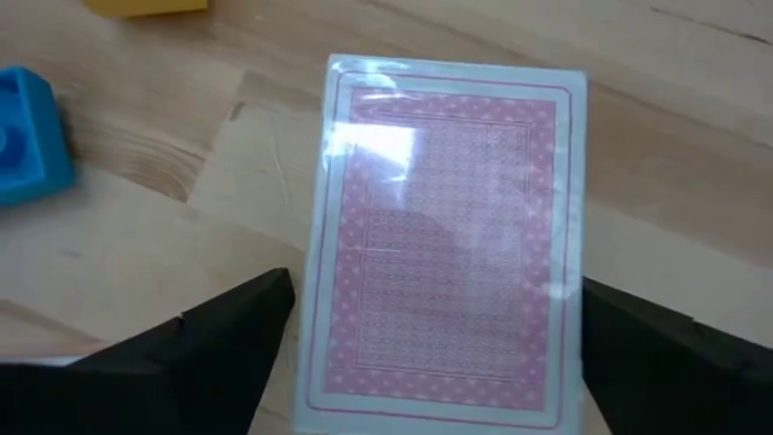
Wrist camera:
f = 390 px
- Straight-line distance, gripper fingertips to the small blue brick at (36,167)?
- That's about 10.7 cm.
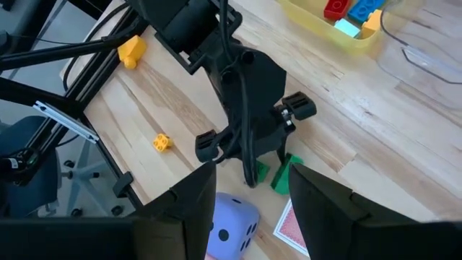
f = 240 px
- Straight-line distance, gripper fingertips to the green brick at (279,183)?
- That's about 28.5 cm.
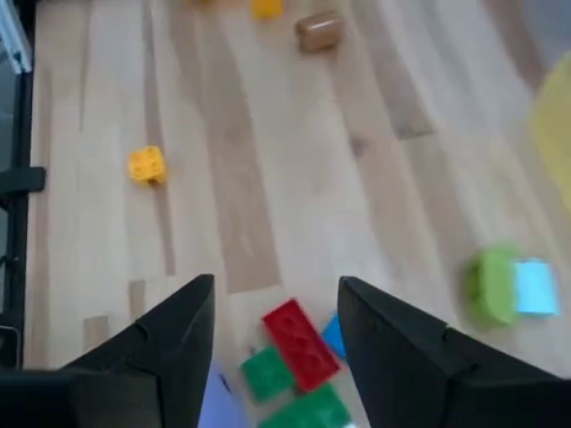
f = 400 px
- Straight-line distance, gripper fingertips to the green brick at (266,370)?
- That's about 21.3 cm.
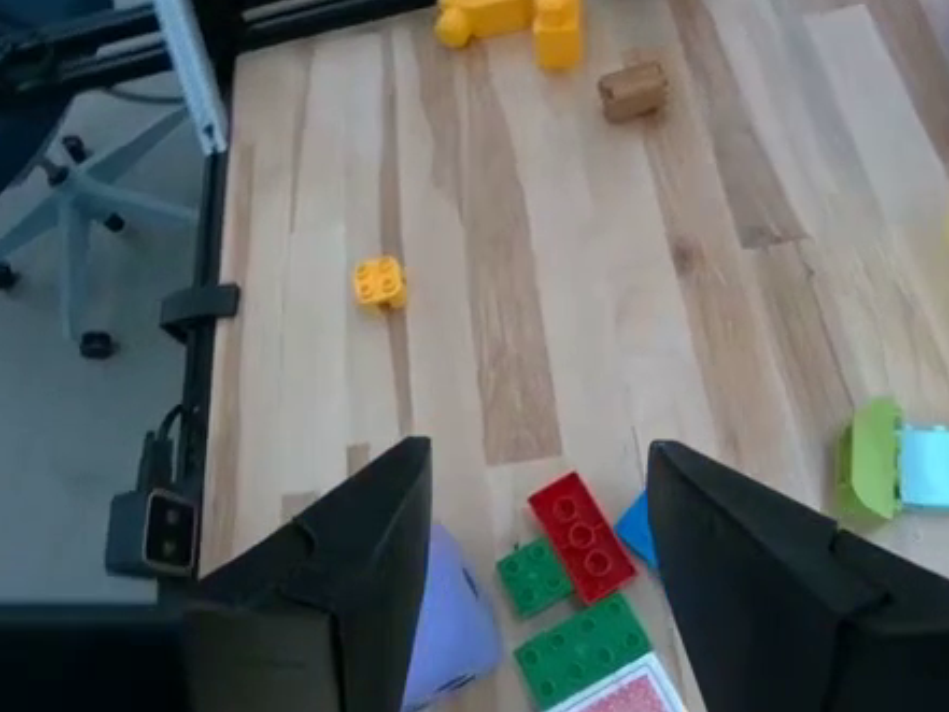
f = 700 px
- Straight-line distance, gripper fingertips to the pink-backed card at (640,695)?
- That's about 28.2 cm.
